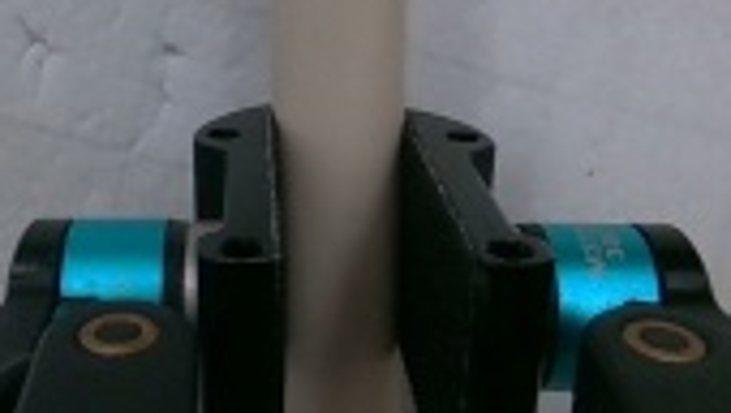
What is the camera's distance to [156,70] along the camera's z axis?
0.361ft

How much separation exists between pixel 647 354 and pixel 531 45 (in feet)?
0.18

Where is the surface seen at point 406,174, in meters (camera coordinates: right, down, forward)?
(0.004, -0.003, 0.091)

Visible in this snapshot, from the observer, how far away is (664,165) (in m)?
0.12

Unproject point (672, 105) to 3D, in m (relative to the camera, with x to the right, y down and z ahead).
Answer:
(0.036, -0.012, 0.117)

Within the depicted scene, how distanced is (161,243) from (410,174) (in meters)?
0.03

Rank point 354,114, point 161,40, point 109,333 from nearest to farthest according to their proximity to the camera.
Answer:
1. point 109,333
2. point 354,114
3. point 161,40

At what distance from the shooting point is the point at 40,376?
0.195ft

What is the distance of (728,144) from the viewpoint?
4.63 inches

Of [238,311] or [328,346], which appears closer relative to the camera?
[238,311]

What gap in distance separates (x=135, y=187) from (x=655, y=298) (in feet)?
0.20

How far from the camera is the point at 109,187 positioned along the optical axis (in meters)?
0.11

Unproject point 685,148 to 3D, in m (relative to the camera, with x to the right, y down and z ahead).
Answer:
(0.038, -0.007, 0.117)

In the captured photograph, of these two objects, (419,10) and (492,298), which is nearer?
(492,298)

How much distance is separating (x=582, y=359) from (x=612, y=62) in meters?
0.06

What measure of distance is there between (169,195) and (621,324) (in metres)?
0.06

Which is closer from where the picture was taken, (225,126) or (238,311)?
(238,311)

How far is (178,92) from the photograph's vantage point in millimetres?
110

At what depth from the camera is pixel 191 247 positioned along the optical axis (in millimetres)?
72

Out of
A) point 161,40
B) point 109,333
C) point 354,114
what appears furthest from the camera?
point 161,40

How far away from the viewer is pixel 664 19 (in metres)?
0.12

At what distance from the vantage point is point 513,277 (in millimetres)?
71
